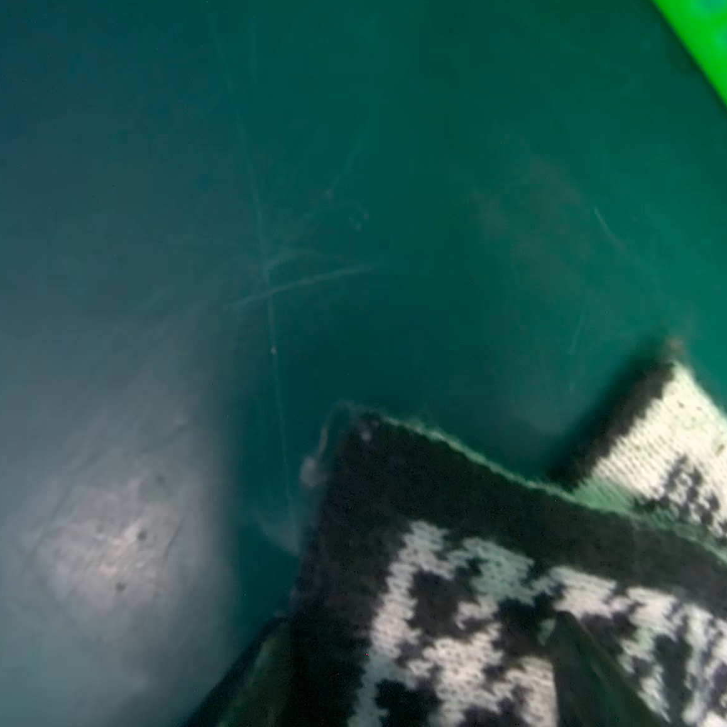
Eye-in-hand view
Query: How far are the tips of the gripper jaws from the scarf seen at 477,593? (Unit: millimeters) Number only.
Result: 14
